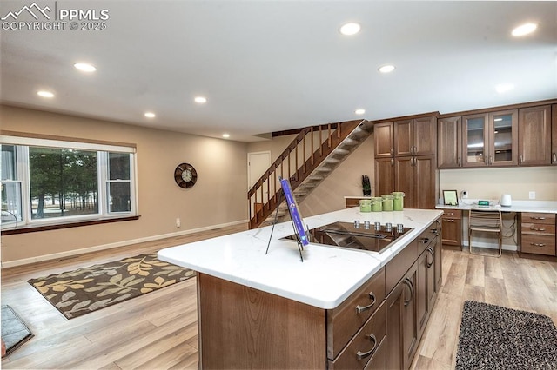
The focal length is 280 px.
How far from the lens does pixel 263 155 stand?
7727mm

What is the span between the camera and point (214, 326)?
1295 mm

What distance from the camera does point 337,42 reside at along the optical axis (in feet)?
7.62

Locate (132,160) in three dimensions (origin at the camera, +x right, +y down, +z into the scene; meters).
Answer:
(-2.85, -0.49, 5.43)

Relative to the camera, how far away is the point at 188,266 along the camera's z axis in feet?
4.23

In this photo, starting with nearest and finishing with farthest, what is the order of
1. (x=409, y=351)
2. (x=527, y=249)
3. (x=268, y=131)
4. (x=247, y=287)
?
1. (x=247, y=287)
2. (x=409, y=351)
3. (x=527, y=249)
4. (x=268, y=131)

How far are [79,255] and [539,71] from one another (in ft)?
22.2

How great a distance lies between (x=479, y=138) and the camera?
4.60 m

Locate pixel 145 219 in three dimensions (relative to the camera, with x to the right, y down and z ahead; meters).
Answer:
(-2.67, 0.69, 5.60)

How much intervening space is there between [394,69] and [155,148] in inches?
188

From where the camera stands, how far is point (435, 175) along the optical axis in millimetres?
4766

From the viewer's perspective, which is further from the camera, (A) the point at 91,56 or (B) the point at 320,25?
(A) the point at 91,56

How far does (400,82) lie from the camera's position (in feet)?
10.7

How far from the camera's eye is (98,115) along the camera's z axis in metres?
4.59

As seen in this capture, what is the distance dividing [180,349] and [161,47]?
2.43 m

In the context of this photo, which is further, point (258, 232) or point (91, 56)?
point (91, 56)

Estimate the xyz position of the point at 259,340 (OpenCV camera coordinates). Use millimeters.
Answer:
(-75, 624, 1115)

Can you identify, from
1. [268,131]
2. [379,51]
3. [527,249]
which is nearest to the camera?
[379,51]

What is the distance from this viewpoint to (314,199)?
6.89m

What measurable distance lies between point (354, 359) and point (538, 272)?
3.94 meters

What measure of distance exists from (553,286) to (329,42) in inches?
142

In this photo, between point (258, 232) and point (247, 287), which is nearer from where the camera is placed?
point (247, 287)

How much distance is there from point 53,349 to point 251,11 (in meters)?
2.84
